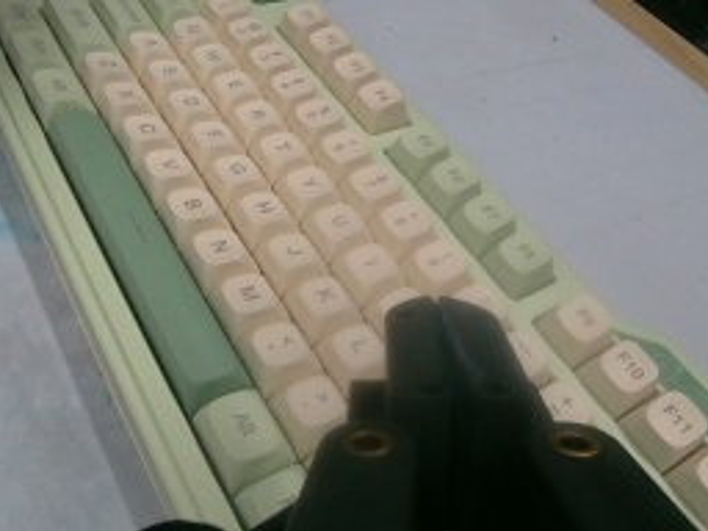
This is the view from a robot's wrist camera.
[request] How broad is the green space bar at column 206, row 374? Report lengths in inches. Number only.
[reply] 0.7
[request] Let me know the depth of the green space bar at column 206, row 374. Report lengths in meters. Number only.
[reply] 0.151
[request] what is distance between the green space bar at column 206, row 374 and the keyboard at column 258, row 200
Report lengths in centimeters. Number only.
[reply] 6.4
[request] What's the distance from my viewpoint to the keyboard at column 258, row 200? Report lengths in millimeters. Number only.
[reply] 188
